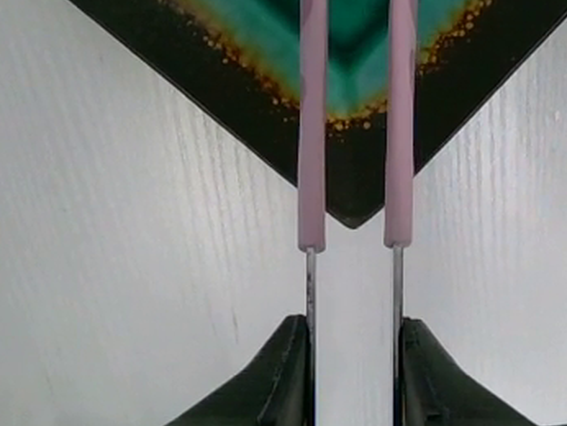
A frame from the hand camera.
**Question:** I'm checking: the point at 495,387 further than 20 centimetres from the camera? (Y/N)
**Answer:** Y.

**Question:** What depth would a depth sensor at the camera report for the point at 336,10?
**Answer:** 22.9 centimetres.

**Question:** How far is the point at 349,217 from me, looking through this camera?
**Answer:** 24.1 centimetres.

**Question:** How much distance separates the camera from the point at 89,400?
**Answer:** 31.8 centimetres.

